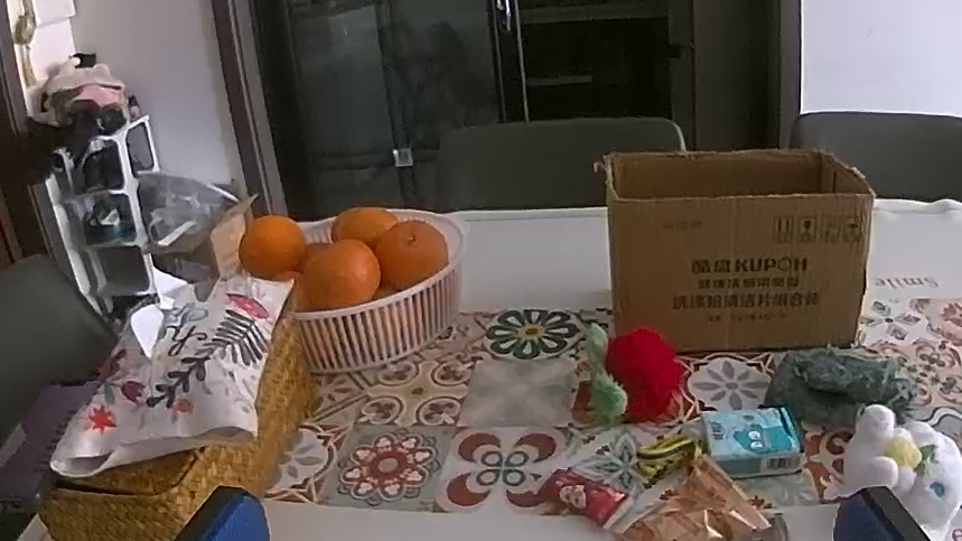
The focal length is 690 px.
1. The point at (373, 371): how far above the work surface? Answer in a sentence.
It's 0.0 centimeters up.
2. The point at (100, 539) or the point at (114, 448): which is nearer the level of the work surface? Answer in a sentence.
The point at (100, 539) is lower.
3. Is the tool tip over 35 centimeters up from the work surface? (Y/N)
N
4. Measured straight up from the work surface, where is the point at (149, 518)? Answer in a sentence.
It's 7.1 centimeters up.
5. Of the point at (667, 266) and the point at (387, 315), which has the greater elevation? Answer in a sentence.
It's the point at (667, 266).
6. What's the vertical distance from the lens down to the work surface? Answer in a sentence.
It's 35.8 centimeters up.
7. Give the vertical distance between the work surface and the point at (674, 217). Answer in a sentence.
It's 13.9 centimeters up.
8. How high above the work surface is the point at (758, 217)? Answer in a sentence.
It's 13.7 centimeters up.
